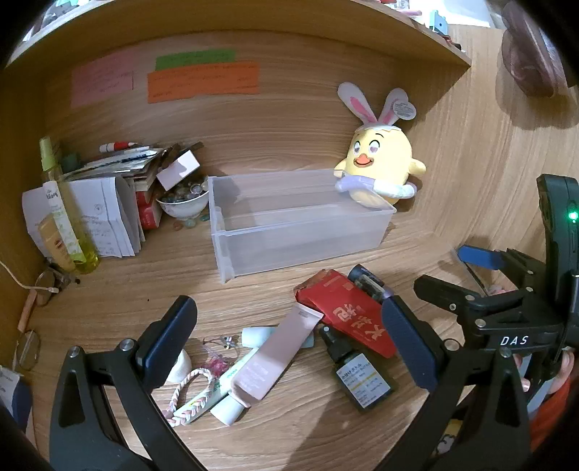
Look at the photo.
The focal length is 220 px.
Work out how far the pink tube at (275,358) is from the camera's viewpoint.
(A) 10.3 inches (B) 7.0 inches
(B)
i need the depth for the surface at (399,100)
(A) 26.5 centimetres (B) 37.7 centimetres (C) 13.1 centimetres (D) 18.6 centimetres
(B)
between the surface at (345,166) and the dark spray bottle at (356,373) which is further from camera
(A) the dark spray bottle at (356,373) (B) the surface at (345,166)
(B)
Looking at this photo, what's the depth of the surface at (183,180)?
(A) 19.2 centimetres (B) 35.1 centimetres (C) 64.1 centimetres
(B)
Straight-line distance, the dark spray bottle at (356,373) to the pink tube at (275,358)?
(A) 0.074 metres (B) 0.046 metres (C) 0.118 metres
(A)
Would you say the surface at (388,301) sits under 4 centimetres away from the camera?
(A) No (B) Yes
(A)
